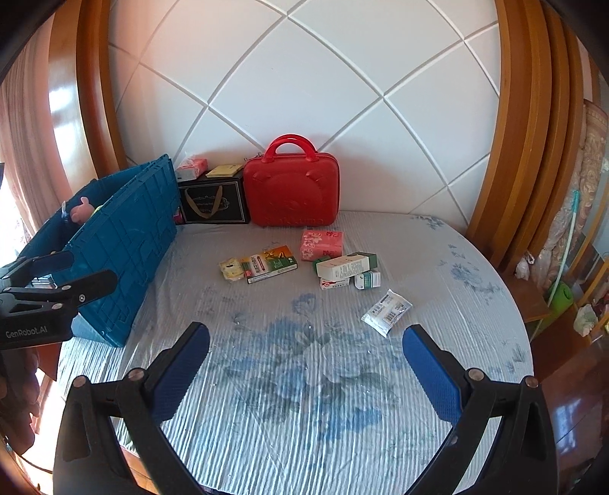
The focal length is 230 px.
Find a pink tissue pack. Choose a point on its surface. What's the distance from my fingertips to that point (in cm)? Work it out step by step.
Where the fingertips would meet: at (306, 321), depth ~ 12.9 cm
Pink tissue pack: at (322, 244), depth ~ 64.9 cm
Ahead = object depth - fingertip depth = 64.9 - 12.9 = 52.0 cm
Right of the fingertips ~ 4.7 cm
Down from the fingertips ~ -7.3 cm
Distance = sqrt(ahead**2 + right**2 + down**2) = sqrt(52.0**2 + 4.7**2 + (-7.3)**2) = 52.7 cm
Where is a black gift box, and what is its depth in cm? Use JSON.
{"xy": [214, 204], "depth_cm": 77.7}
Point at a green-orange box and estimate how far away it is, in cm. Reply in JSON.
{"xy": [269, 264], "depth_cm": 64.3}
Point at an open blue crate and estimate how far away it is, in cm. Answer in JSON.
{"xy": [126, 251], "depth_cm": 43.8}
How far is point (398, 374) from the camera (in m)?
0.41
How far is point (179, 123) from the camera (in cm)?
69.4
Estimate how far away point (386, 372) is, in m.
0.41
